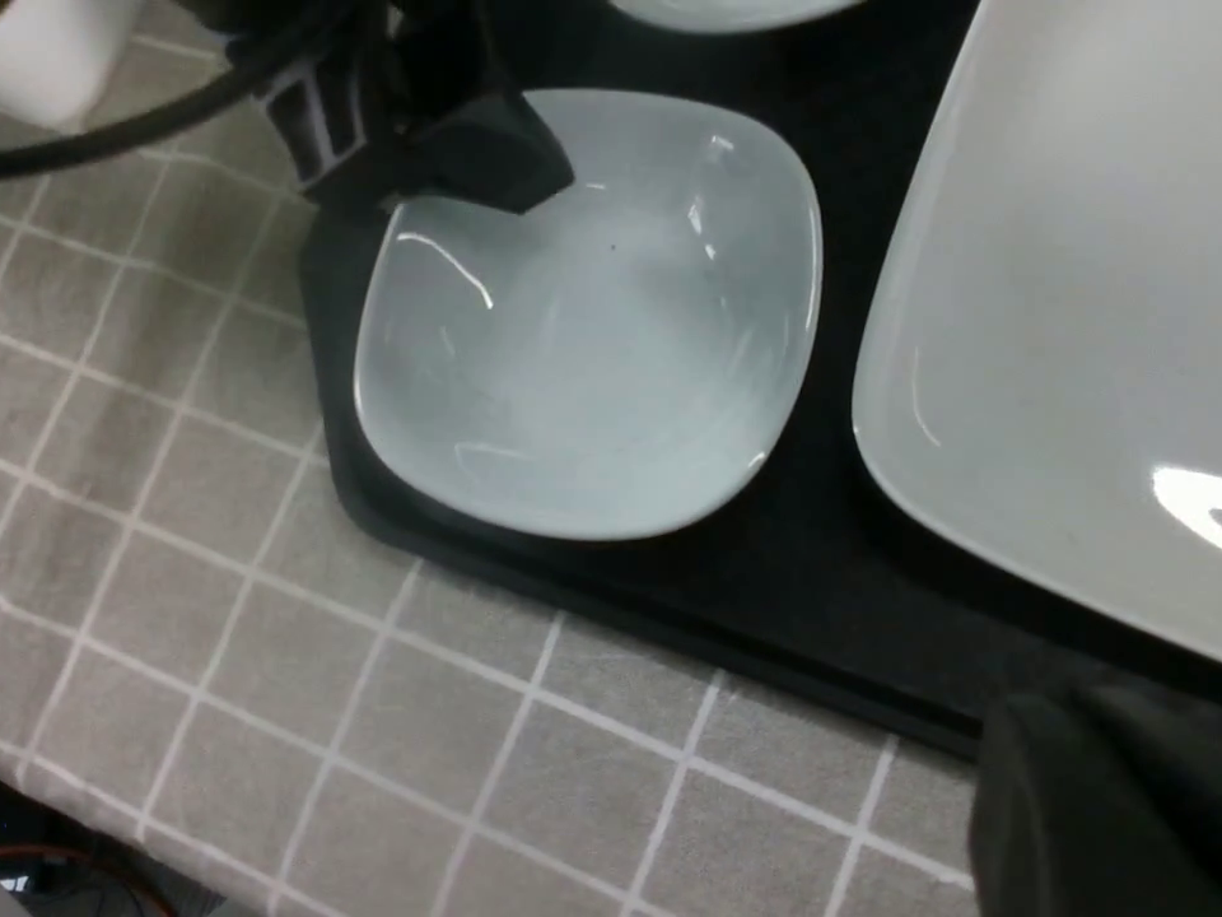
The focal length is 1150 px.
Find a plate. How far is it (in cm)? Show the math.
Position in the image: (586, 339)
Edge pixels: (548, 535), (632, 95)
Span in the image = sqrt((632 - 548)^2 + (535 - 95)^2) = 448 px
Physical span: about 12.7 cm
Distance = focal length * physical span / span in the image = 1150 * 12.7 / 448 = 32.6 cm
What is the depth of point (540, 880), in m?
0.31
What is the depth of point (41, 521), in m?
0.37
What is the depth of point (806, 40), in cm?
34.5
